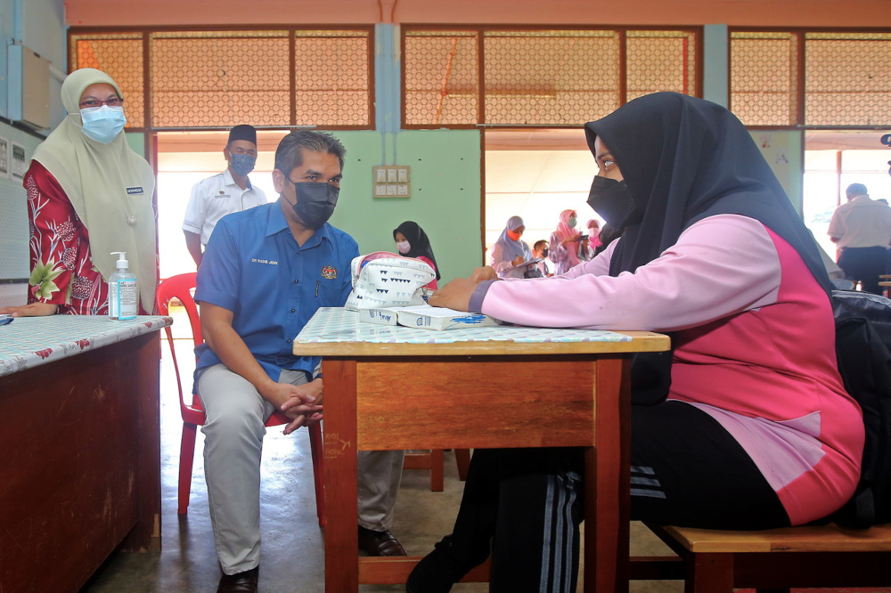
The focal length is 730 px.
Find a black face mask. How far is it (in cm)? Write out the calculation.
Position in the image: (614, 202)
Edges: (592, 182), (636, 223)
Size in pixels = sqrt((636 - 592)**2 + (223 - 182)**2) = 60 px
Real size ~ 11.8 cm
Distance = focal length * real size / size in pixels = 730 * 11.8 / 60 = 143.6 cm
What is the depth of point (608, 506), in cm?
114.8
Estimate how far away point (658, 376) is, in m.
1.203
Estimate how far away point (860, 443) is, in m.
1.115
